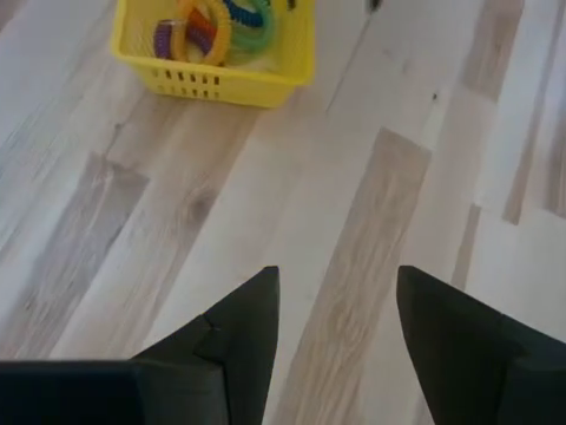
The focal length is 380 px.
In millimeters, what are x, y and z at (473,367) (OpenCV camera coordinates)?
(34, 28, 65)

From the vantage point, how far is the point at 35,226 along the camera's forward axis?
23.7cm

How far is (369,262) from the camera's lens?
0.266 meters

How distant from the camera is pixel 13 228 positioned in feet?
0.770

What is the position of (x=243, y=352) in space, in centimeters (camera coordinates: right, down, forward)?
(-0.7, 2.4, 6.6)

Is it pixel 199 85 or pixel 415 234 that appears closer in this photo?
pixel 199 85

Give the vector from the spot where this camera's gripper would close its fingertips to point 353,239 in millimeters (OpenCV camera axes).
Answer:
(33, -1, 160)

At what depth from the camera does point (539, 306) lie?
11.03 inches

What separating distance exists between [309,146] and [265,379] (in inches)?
8.45

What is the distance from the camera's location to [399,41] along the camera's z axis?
1.053 feet

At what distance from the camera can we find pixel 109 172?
0.827 feet

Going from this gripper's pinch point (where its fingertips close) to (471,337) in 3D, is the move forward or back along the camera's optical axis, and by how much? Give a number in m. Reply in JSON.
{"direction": "back", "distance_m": 0.043}

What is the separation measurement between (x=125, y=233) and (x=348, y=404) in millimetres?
178

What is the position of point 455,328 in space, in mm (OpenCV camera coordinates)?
(33, 22, 71)

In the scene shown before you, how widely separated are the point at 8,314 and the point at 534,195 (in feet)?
1.253

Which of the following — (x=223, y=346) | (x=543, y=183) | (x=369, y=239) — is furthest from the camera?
(x=543, y=183)

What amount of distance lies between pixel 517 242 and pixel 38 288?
0.335m

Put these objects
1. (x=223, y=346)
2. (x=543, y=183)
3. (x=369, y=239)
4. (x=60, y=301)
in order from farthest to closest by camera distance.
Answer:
(x=543, y=183)
(x=369, y=239)
(x=60, y=301)
(x=223, y=346)

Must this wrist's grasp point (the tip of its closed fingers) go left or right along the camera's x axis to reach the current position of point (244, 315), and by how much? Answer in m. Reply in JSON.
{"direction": "left", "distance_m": 0.025}

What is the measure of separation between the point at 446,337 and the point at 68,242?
0.755 ft

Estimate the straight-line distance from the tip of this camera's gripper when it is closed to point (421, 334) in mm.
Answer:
28

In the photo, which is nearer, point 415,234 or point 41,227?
point 41,227

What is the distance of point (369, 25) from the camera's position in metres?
0.320

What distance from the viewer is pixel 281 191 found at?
269 millimetres

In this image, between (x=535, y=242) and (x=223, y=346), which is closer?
(x=223, y=346)

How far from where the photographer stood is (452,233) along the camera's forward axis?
0.283m

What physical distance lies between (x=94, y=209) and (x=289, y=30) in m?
0.186
